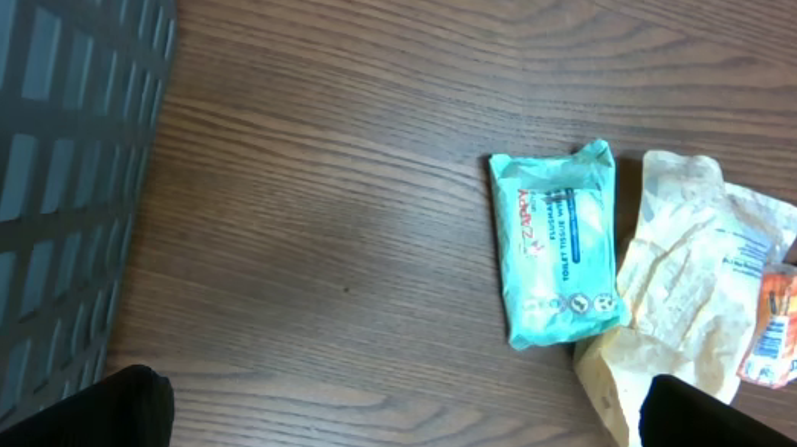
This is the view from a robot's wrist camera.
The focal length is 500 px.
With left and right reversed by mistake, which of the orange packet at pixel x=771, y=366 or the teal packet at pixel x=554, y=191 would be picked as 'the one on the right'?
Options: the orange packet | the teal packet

the teal packet

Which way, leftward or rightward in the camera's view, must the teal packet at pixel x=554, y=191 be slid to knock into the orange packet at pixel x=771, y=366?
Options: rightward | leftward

rightward

